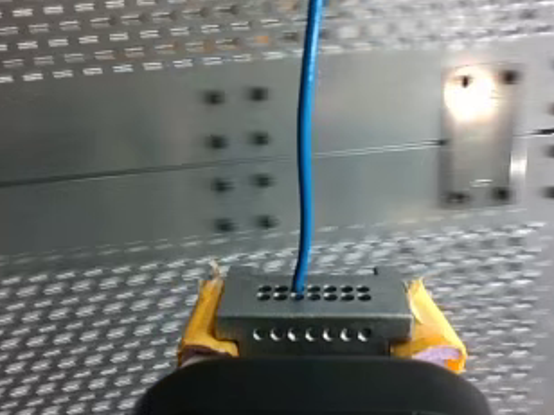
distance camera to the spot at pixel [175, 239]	400 mm
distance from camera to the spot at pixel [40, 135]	384 mm
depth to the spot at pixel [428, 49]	367 mm
